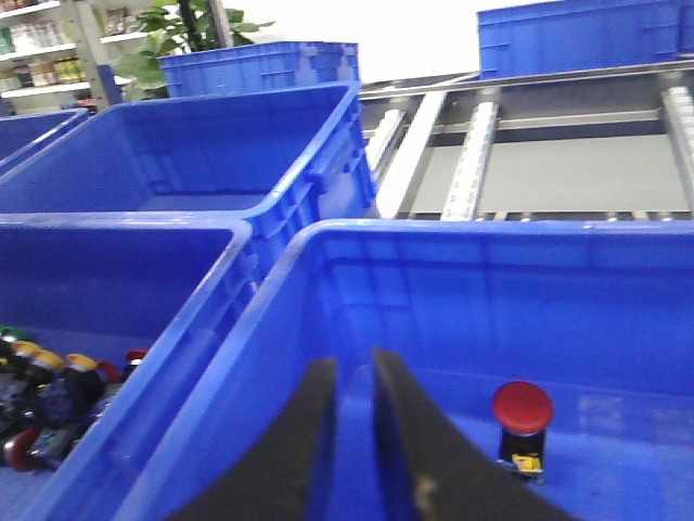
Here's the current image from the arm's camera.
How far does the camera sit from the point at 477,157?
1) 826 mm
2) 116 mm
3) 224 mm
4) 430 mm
1)
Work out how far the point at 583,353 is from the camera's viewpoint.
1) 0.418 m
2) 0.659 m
1)
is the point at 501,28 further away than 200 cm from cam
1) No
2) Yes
1)
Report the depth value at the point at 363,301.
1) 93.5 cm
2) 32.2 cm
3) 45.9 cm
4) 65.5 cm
3)
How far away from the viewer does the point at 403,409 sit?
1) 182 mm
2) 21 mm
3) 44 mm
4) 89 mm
4)
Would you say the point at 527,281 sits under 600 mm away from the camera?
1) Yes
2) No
1)
